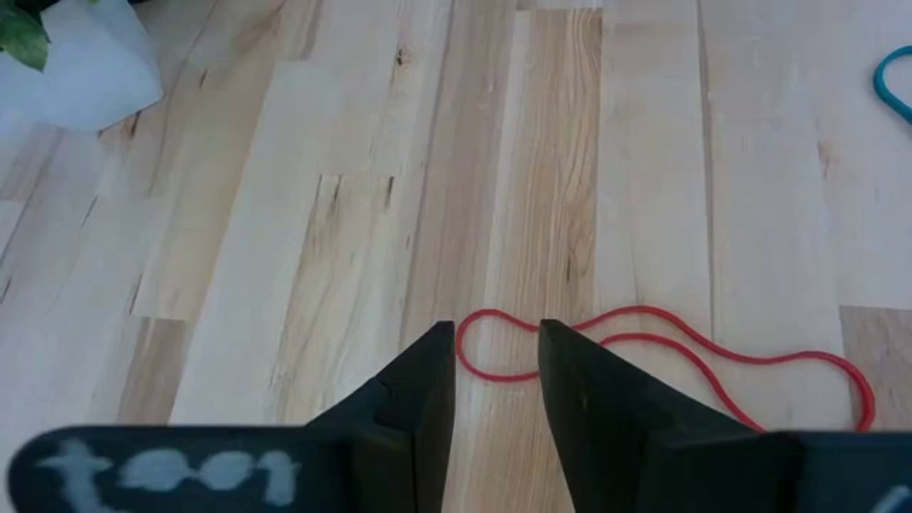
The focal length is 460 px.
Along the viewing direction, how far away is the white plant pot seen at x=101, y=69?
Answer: 22.7 cm.
